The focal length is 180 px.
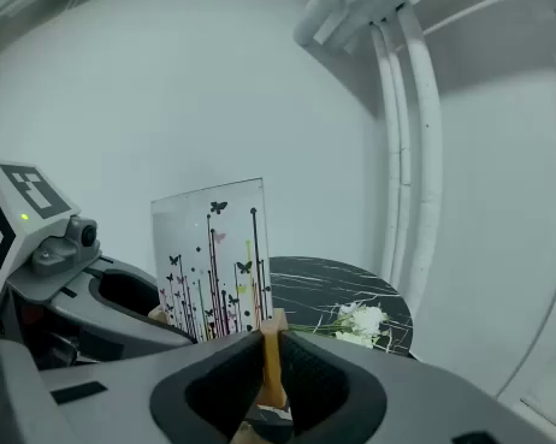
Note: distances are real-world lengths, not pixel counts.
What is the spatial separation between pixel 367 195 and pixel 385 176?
0.172 meters

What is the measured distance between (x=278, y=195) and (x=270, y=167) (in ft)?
0.463

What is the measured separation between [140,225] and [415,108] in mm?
1318

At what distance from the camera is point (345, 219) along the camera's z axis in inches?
40.60

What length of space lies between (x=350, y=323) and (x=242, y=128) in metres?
0.878

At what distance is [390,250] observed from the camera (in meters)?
0.779

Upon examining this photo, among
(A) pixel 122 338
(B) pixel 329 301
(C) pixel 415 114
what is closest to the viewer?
(A) pixel 122 338

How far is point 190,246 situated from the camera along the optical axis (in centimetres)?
12.1

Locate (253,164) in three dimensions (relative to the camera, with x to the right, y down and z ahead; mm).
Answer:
(-116, -277, 854)

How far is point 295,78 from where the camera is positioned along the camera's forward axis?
33.34 inches

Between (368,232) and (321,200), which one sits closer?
(321,200)

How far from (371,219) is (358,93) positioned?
782 mm

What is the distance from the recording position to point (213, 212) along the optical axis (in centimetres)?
12.2

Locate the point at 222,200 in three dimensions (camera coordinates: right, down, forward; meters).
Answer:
(-0.038, -0.015, 0.122)

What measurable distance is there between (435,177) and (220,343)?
0.815m

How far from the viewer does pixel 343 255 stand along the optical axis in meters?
1.063

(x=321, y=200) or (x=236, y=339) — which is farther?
(x=321, y=200)

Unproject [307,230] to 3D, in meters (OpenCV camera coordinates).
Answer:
(0.160, 0.044, 0.975)

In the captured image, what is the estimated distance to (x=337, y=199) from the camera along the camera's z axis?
39.31 inches

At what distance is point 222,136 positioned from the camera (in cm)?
79.7

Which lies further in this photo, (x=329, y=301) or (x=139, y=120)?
(x=139, y=120)

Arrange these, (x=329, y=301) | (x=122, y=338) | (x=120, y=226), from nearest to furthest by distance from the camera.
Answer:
1. (x=122, y=338)
2. (x=329, y=301)
3. (x=120, y=226)

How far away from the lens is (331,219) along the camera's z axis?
1.006m
